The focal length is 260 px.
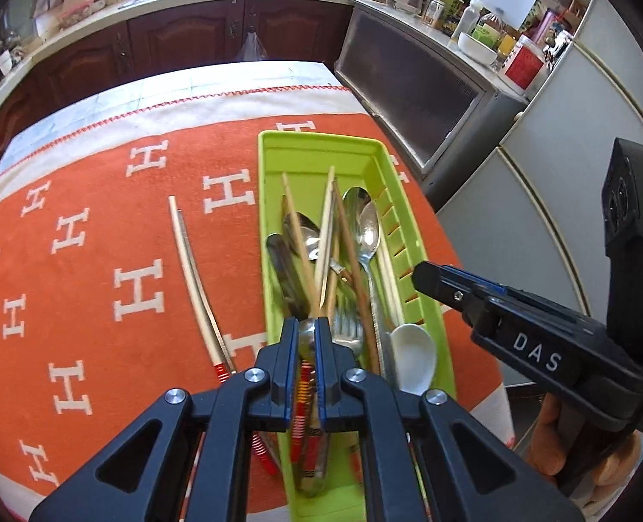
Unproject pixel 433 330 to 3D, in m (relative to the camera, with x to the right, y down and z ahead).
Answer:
(0.080, 0.050, 0.170)

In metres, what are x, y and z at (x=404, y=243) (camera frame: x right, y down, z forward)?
(0.068, -0.014, 0.205)

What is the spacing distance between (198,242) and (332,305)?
120 mm

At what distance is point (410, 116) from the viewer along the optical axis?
627mm

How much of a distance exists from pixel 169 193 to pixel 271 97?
0.661 feet

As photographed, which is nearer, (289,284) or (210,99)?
(289,284)

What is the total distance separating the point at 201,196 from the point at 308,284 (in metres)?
0.13

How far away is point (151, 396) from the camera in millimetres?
141

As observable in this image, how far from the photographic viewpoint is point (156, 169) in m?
0.22

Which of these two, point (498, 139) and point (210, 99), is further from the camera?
point (498, 139)

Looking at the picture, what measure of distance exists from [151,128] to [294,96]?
199mm

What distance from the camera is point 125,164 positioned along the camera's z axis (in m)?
0.21

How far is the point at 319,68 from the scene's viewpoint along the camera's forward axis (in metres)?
0.39

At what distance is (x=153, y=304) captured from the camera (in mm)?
169

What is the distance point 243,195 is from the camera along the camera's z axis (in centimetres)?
22.7

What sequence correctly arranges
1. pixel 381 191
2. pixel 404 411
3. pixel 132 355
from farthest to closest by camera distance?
pixel 381 191 → pixel 132 355 → pixel 404 411

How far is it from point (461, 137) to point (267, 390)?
655mm

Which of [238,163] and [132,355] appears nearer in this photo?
[132,355]

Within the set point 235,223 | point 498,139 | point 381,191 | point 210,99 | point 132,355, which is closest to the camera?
point 132,355

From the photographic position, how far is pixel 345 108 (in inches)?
12.88

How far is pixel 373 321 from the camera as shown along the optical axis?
0.18 meters

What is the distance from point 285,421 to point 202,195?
8.27 inches

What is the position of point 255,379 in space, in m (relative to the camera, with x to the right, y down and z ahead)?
(-0.021, 0.039, 0.078)
